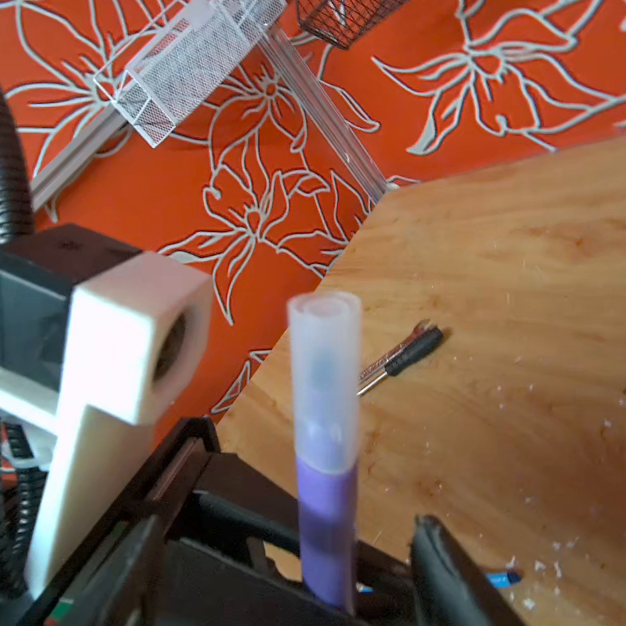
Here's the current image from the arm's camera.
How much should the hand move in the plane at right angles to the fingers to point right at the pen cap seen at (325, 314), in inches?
right: 0.3 in, then up: 1.8 in
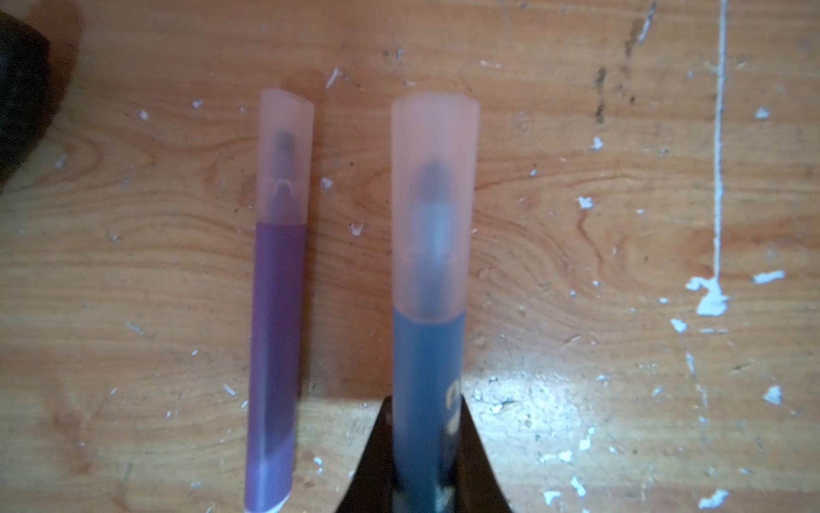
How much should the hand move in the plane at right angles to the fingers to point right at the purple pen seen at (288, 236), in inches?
left: 1.6 in, then up: 1.9 in
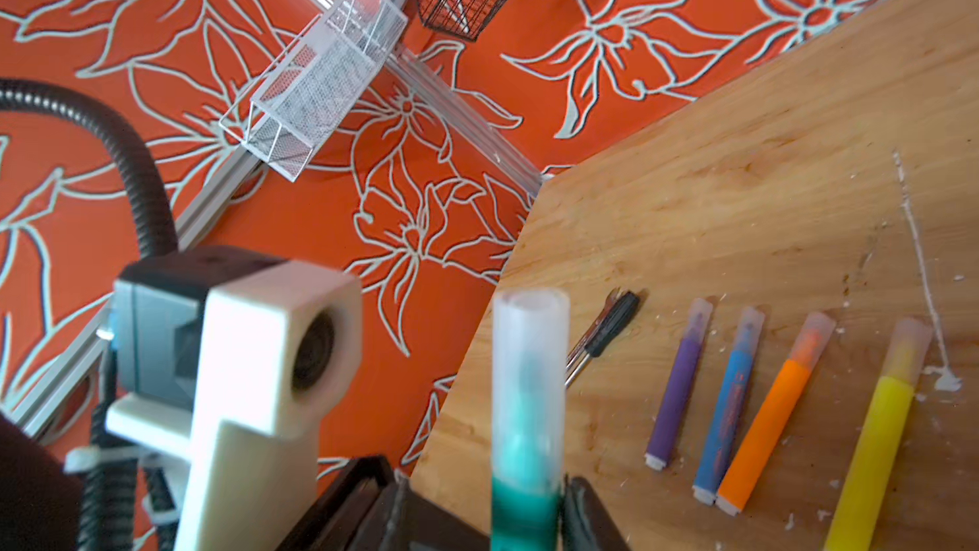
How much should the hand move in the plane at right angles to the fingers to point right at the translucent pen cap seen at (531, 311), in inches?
right: 0.4 in, then up: 1.5 in
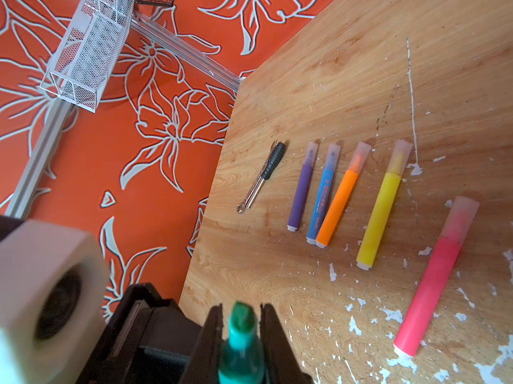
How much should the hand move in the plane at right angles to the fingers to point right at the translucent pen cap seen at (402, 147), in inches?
right: 6.9 in, then up: 0.1 in
